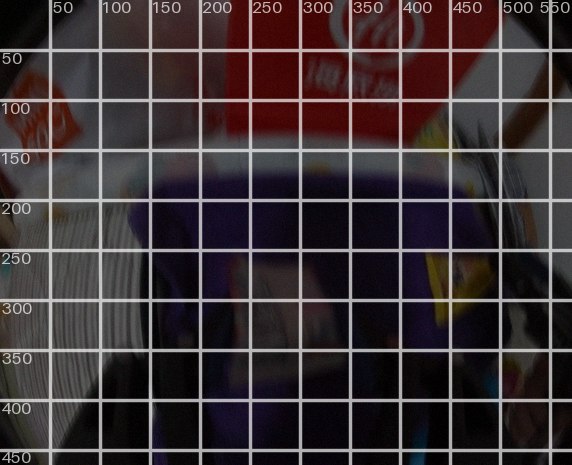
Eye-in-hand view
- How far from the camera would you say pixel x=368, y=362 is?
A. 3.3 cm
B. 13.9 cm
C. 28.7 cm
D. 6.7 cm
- D
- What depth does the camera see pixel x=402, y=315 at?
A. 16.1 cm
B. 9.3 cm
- A
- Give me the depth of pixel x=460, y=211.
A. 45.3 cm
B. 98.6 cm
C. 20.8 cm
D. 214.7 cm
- C
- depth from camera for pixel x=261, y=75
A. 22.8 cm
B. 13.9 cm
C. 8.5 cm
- B
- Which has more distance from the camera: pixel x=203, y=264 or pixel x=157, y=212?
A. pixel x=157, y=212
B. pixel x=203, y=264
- B
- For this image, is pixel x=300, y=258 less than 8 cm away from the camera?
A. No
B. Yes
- A
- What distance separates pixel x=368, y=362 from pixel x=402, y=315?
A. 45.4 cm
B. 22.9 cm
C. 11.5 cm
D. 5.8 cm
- C
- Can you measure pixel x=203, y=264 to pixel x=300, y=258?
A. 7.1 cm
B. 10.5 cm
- A
